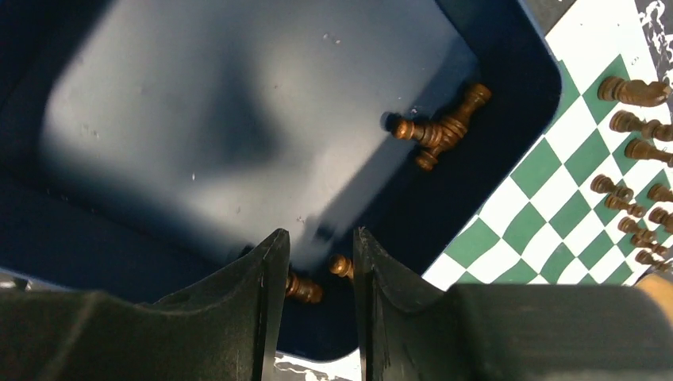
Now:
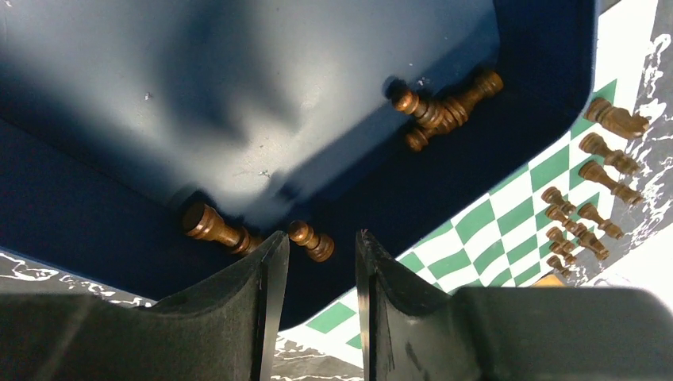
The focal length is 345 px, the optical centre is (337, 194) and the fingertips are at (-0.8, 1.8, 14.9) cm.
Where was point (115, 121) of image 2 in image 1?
[174, 202]
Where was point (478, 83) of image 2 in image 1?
[468, 97]
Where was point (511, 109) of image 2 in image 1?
[503, 110]
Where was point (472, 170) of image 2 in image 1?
[480, 172]
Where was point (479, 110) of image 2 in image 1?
[476, 119]
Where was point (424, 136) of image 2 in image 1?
[431, 155]
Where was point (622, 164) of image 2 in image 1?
[662, 133]
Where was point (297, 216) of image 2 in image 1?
[339, 253]
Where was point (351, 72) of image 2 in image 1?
[350, 119]
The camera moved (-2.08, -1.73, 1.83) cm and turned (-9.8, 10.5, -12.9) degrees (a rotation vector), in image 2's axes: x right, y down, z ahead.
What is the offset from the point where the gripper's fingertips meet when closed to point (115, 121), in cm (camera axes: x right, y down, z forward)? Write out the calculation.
Same point in image 1: (174, 202)
Lens distortion: small
Without the rotation = (174, 202) rotated by (9.8, -10.5, 12.9) degrees = (94, 91)
Disparity in y = 91 − 121 = -30 px
Pixels from centre = 91 − 194 = -103 px
Depth = (focal length × move down − pixels from centre × move ahead) / disparity = (345 × (-1.73) − (-103) × 1.83) / (-30) = (-596.85 − (-188.49)) / (-30) = -408.36 / (-30) = 13.6 cm
Right of the camera = (x − centre x) × depth / focal length = (115 − 337) × 13.6 / 345 = -8.8 cm
Down from the camera = (y − centre y) × depth / focal length = (121 − 194) × 13.6 / 345 = -2.9 cm
From the fingertips = (right, down, depth) − fingertips = (-8.8, -2.9, 13.6) − (-0.8, 1.8, 14.9) = (-8.0, -4.7, -1.3) cm
Between the fingers? no
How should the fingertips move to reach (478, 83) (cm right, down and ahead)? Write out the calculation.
Same point in image 1: (468, 97)
Lens distortion: small
Without the rotation = (468, 97) rotated by (9.8, -10.5, 12.9) degrees = (430, 63)
Disparity in x = 430 − 478 = -48 px
Pixels from centre = 430 − 337 = 93 px
Depth = (focal length × move right − pixels from centre × move ahead) / disparity = (345 × (-2.08) − 93 × 1.83) / (-48) = (-717.6 − 170.19) / (-48) = -887.79 / (-48) = 18.5 cm
Right of the camera = (x − centre x) × depth / focal length = (478 − 337) × 18.5 / 345 = 7.6 cm
Down from the camera = (y − centre y) × depth / focal length = (83 − 194) × 18.5 / 345 = -6.0 cm
From the fingertips = (right, down, depth) − fingertips = (7.6, -6.0, 18.5) − (-0.8, 1.8, 14.9) = (8.4, -7.8, 3.6) cm
Between the fingers? no
